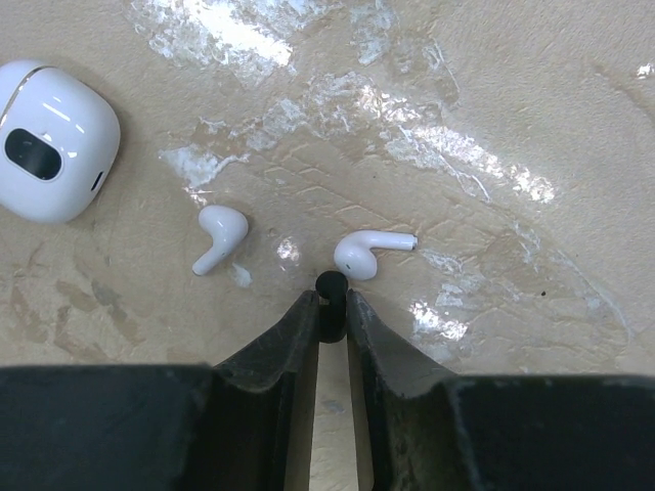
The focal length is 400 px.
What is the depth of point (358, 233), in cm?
15.4
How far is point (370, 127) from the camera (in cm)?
14.9
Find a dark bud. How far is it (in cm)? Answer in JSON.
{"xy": [328, 287], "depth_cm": 15.3}
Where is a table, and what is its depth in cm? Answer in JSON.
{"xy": [512, 102], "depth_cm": 14.5}
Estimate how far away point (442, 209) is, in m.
0.154
